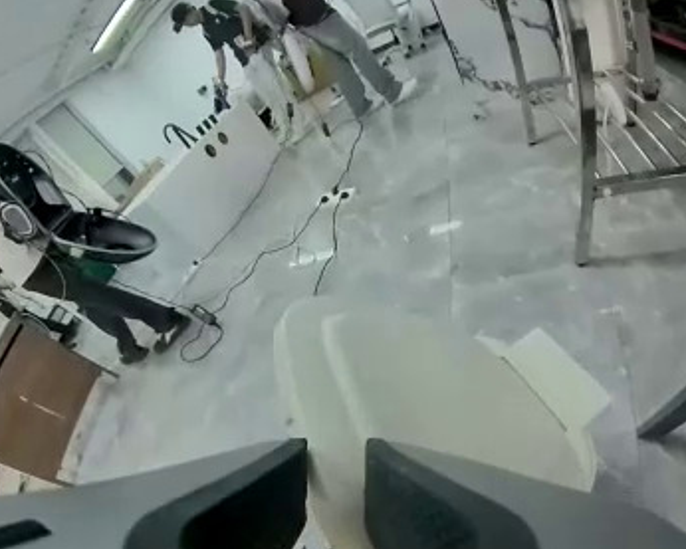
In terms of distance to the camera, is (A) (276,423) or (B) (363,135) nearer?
(A) (276,423)

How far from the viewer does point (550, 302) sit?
2.169 ft

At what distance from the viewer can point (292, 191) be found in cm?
190.0

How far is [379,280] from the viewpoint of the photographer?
100.8 cm

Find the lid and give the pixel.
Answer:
(441, 385)

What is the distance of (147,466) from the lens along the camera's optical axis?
0.988 meters

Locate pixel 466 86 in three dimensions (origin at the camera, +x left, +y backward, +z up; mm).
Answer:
(-589, -1267, 908)

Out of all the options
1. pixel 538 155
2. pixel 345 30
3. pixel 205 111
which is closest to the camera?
pixel 538 155

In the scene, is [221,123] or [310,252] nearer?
[310,252]

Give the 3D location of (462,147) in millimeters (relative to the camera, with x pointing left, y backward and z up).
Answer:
(-543, -1275, 582)

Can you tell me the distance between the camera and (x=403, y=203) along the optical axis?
4.004ft

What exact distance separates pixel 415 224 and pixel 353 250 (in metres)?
0.257

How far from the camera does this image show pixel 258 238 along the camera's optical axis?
170.2 centimetres

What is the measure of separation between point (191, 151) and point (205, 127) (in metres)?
0.323

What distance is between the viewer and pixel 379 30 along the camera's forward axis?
281.4cm

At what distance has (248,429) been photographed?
877mm

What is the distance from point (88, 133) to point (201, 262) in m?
4.739

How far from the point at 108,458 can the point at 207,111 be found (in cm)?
564.6
